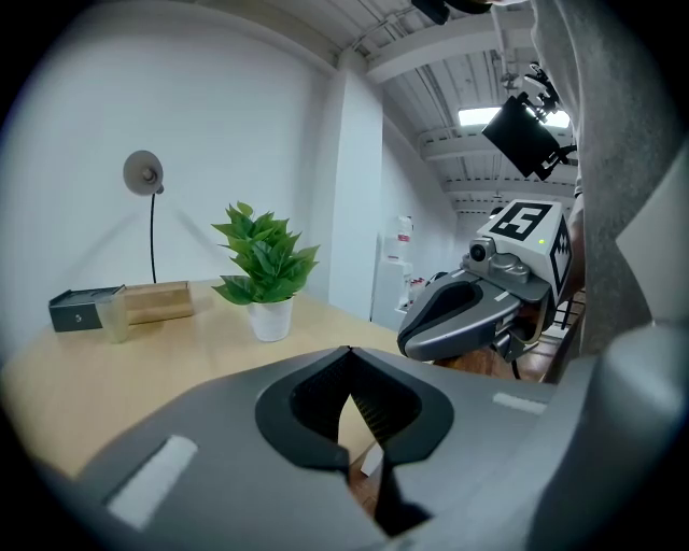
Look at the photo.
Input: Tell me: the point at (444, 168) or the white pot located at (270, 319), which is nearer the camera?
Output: white pot located at (270, 319)
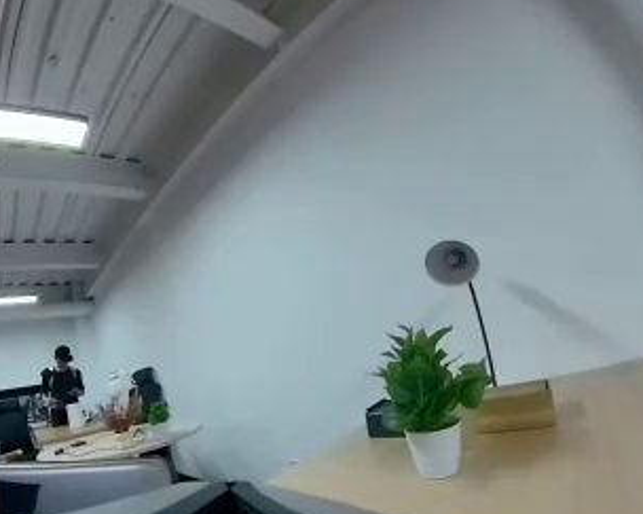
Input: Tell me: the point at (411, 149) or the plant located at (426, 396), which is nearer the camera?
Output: plant located at (426, 396)
